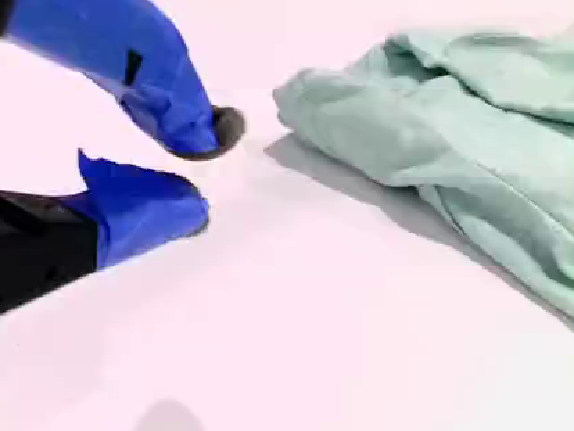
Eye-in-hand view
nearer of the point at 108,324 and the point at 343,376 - the point at 343,376
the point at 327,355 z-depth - 145 millimetres
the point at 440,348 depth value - 143 millimetres
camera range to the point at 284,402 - 134 millimetres
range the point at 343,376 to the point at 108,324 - 68 millimetres
